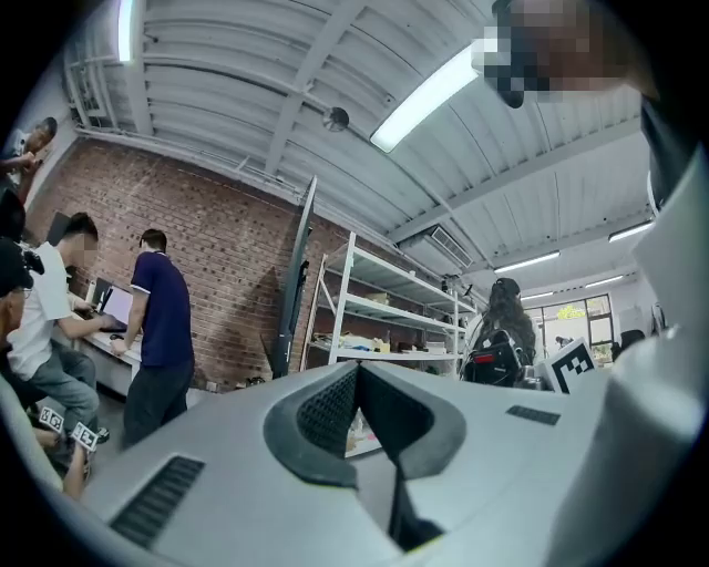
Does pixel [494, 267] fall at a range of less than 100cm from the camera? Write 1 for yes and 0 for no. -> 0
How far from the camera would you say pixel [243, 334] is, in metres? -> About 1.318m
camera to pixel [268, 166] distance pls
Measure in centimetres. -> About 156.7cm
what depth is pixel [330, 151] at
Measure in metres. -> About 1.508m
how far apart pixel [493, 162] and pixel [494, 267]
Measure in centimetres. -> About 197.9cm
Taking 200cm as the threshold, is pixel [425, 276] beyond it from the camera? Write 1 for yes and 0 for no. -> 1
